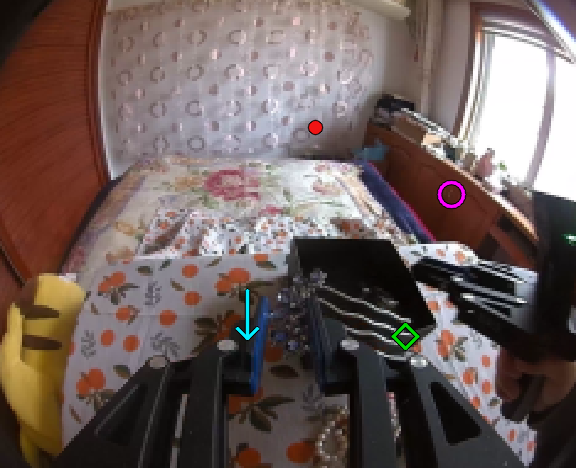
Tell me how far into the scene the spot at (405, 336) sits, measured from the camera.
0.163 metres

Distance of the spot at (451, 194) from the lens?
1.190 metres

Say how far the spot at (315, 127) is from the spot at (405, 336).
2.045 metres

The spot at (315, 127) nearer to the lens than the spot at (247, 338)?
no

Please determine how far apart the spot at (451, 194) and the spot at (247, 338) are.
1.582 metres

